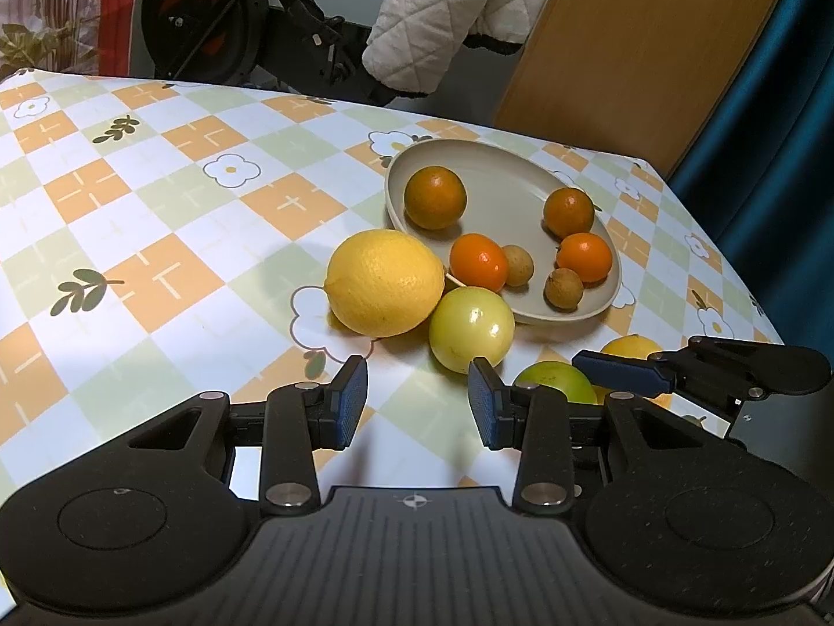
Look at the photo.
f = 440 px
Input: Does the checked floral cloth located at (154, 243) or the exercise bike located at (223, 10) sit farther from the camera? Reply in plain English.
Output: Between the checked floral cloth located at (154, 243) and the exercise bike located at (223, 10), the object deeper in the scene is the exercise bike.
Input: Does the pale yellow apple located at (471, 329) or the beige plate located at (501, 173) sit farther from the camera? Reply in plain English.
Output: Between the pale yellow apple located at (471, 329) and the beige plate located at (501, 173), the object deeper in the scene is the beige plate.
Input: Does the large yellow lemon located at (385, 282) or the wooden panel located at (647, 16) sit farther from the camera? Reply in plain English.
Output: Between the large yellow lemon located at (385, 282) and the wooden panel located at (647, 16), the object deeper in the scene is the wooden panel.
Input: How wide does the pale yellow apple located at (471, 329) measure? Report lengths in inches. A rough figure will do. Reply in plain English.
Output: The width across the pale yellow apple located at (471, 329) works out to 2 inches.
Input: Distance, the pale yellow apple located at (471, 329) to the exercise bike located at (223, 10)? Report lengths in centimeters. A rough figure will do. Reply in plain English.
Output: The 3D distance between the pale yellow apple located at (471, 329) and the exercise bike located at (223, 10) comes to 110 centimeters.
